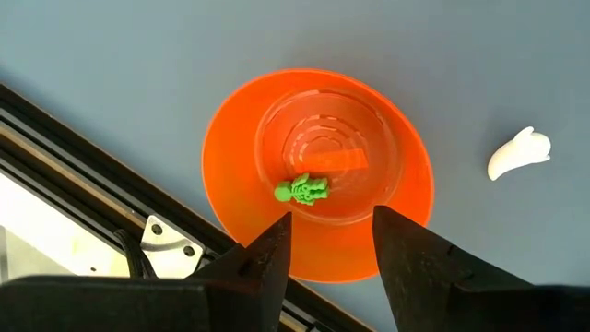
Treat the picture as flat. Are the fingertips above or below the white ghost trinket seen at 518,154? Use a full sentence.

In the picture, the fingertips are below the white ghost trinket seen at 518,154.

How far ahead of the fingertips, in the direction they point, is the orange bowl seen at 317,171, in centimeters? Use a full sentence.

The remaining forward travel before the fingers are even with the orange bowl seen at 317,171 is 8.2cm.

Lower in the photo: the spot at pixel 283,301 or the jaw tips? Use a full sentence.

The spot at pixel 283,301 is lower in the photo.

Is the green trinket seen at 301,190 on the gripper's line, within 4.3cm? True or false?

True.

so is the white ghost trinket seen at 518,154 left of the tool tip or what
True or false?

False.

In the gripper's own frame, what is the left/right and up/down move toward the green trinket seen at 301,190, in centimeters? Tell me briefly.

It's 0.8cm to the left and 2.0cm down.

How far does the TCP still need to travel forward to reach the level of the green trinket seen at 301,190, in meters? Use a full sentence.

The axial distance from the jaws to the green trinket seen at 301,190 is 0.074m.

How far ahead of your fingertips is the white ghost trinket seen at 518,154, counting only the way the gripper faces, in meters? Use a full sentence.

The along-axis distance from the fingertips to the white ghost trinket seen at 518,154 works out to 0.046m.

